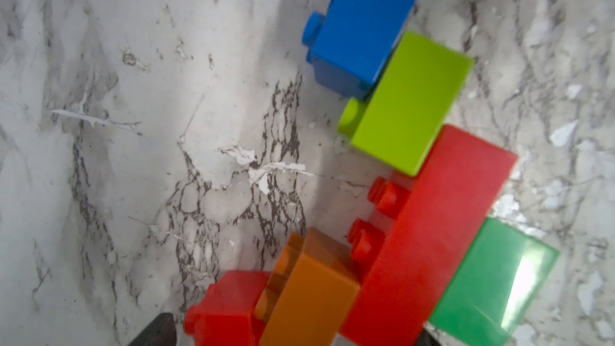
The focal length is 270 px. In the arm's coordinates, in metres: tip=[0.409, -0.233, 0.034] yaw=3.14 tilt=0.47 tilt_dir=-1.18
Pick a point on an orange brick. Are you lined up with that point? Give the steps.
Orange brick: pixel (313, 286)
Going straight down, the gripper lands at: (280, 325)
Error right in the image ~ 0.013 m
Error up in the image ~ 0.020 m
Image right, in the arm's axes = (cos(yaw), sin(yaw)) = (cos(3.14), sin(3.14)) = (-1.000, 0.002)
Image up, in the arm's axes = (-sin(yaw), cos(yaw)) = (-0.002, -1.000)
Move = error right * image right + error up * image up = 0.013 * (-1.000, 0.002) + 0.020 * (-0.002, -1.000) = (-0.013, -0.020) m
Goal = tip + move = (0.409, -0.233) + (-0.013, -0.020) = (0.396, -0.253) m
Length of the move = sqrt((-0.013)**2 + (-0.020)**2) = 0.024 m
Lined up (within 0.02 m)? 0.024 >= 0.02, so no
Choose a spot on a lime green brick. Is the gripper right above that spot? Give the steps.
Lime green brick: pixel (393, 125)
Going straight down, the gripper lands at: (280, 325)
Error right in the image ~ 0.034 m
Error up in the image ~ 0.063 m
Image right, in the arm's axes = (cos(yaw), sin(yaw)) = (cos(3.14), sin(3.14)) = (-1.000, 0.002)
Image up, in the arm's axes = (-sin(yaw), cos(yaw)) = (-0.002, -1.000)
Move = error right * image right + error up * image up = 0.034 * (-1.000, 0.002) + 0.063 * (-0.002, -1.000) = (-0.034, -0.063) m
Goal = tip + move = (0.409, -0.233) + (-0.034, -0.063) = (0.375, -0.296) m
Length of the move = sqrt((-0.034)**2 + (-0.063)**2) = 0.072 m
Lined up (within 0.02 m)? 0.072 >= 0.02, so no
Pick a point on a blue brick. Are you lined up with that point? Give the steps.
Blue brick: pixel (345, 43)
Going straight down, the gripper lands at: (280, 325)
Error right in the image ~ 0.022 m
Error up in the image ~ 0.084 m
Image right, in the arm's axes = (cos(yaw), sin(yaw)) = (cos(3.14), sin(3.14)) = (-1.000, 0.002)
Image up, in the arm's axes = (-sin(yaw), cos(yaw)) = (-0.002, -1.000)
Move = error right * image right + error up * image up = 0.022 * (-1.000, 0.002) + 0.084 * (-0.002, -1.000) = (-0.022, -0.084) m
Goal = tip + move = (0.409, -0.233) + (-0.022, -0.084) = (0.387, -0.317) m
Length of the move = sqrt((-0.022)**2 + (-0.084)**2) = 0.087 m
Lined up (within 0.02 m)? 0.087 >= 0.02, so no
